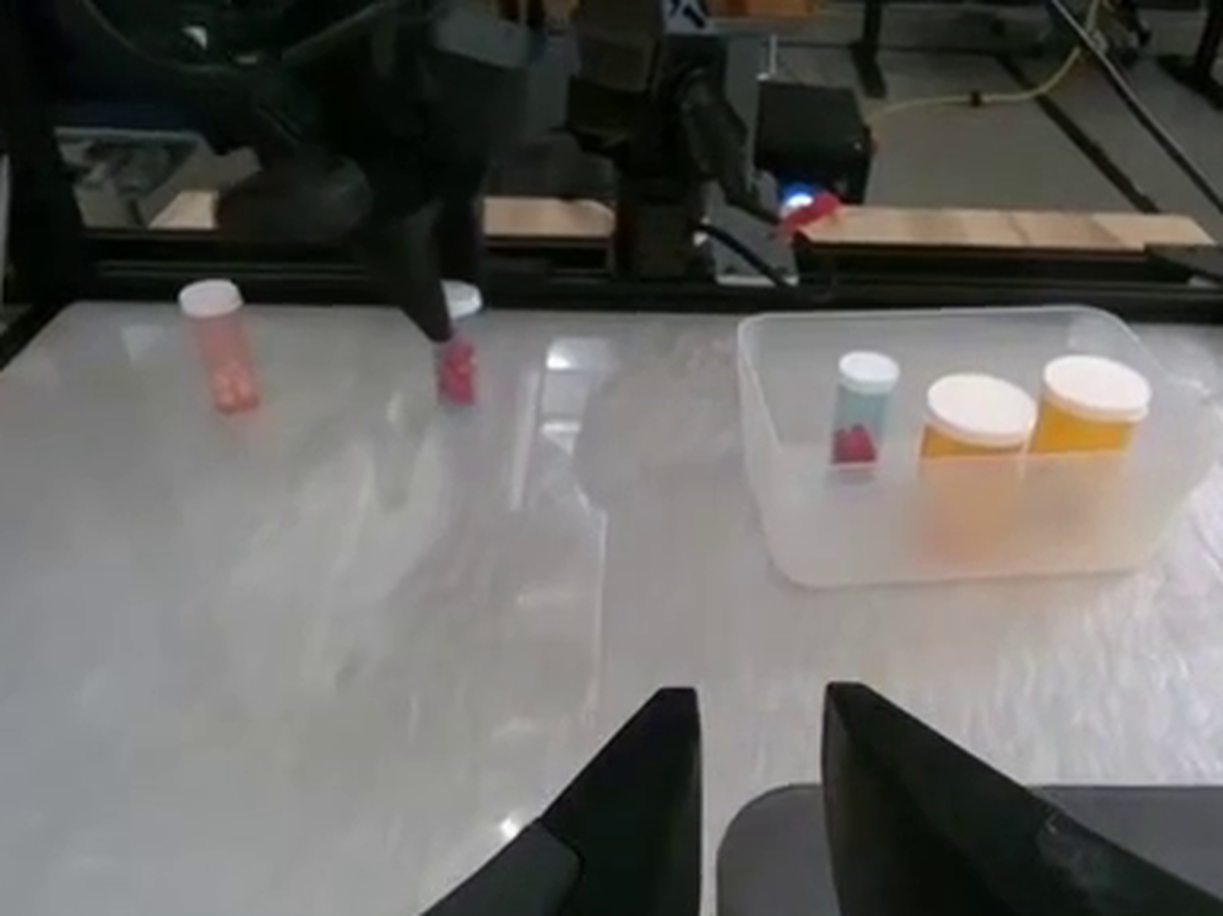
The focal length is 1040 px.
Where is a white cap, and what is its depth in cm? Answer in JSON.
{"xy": [1101, 391], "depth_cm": 42.5}
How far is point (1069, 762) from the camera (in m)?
0.357
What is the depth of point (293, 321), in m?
0.596
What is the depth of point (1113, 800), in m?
0.253
